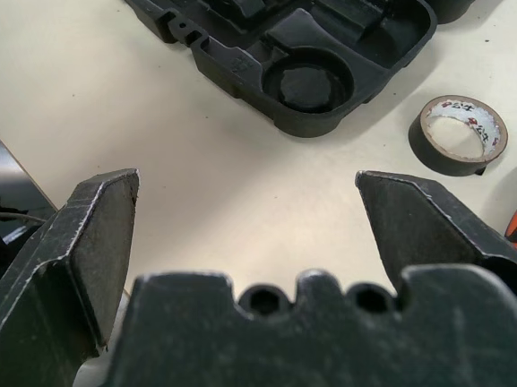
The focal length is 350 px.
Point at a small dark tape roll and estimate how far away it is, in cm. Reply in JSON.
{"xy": [461, 108], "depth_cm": 22.8}
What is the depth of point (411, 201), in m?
0.08
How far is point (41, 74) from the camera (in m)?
0.26
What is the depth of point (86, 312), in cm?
6.3
